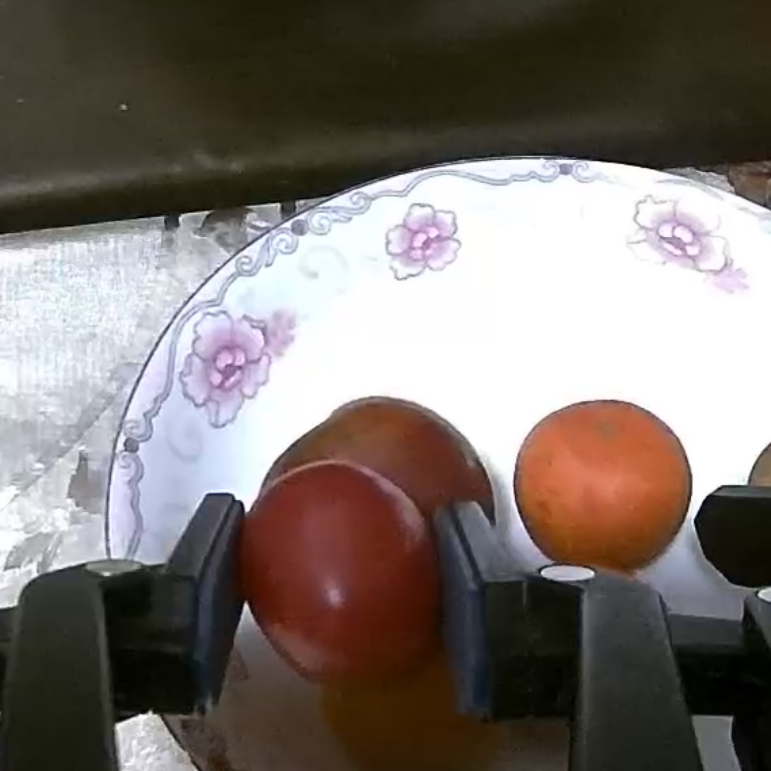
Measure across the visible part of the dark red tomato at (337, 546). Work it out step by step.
Actual span: about 3.0 cm
Endpoints: (331, 460), (346, 675)
Span in pixels = sqrt((346 - 331)^2 + (675 - 460)^2) = 216 px
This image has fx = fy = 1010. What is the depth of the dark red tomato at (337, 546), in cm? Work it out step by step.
Depth = focal length * actual span / span in pixels = 1010 * 3.0 / 216 = 14.0 cm
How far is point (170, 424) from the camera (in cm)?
19.9
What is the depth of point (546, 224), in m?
0.246
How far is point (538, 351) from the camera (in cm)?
23.7
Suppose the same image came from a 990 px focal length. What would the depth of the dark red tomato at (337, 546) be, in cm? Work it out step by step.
Depth = focal length * actual span / span in pixels = 990 * 3.0 / 216 = 13.8 cm
